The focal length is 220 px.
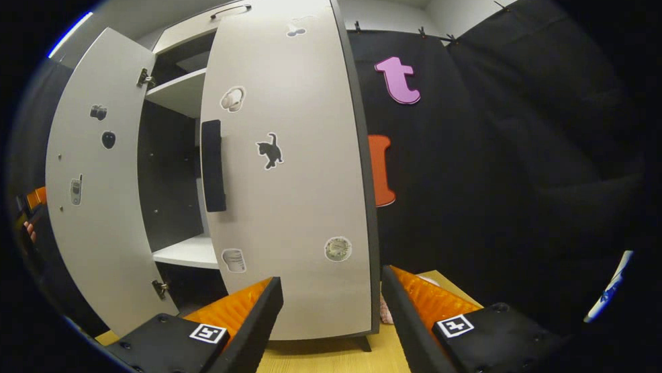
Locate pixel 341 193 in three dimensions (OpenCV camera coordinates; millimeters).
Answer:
(15, 11, 308)

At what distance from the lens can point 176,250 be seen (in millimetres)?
417

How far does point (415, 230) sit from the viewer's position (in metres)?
0.835

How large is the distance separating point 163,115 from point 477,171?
121.4 centimetres

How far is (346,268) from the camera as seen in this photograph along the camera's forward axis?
30.8 centimetres

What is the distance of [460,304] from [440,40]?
1360 millimetres

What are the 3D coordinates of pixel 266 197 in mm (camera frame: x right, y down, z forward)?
(-92, 19, 295)

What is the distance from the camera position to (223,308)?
91 millimetres

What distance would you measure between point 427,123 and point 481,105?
12.52 inches

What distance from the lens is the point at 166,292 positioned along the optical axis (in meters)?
0.350

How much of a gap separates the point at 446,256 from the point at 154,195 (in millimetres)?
1136

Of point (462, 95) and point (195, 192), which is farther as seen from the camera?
point (462, 95)

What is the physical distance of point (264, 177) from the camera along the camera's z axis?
0.295m

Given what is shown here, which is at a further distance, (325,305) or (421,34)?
(421,34)

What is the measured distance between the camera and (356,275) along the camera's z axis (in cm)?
31.0

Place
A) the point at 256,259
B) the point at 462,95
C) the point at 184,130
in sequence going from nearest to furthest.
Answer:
the point at 256,259 → the point at 184,130 → the point at 462,95

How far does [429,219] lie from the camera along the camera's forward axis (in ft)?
2.730

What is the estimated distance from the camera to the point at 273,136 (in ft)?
0.972

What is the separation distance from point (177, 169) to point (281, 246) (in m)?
0.483

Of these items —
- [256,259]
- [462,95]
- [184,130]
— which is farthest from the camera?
[462,95]

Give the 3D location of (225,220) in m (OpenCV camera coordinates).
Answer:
(-0.155, 0.058, 0.288)

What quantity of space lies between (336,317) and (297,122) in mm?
369

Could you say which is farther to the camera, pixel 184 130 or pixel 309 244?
pixel 184 130
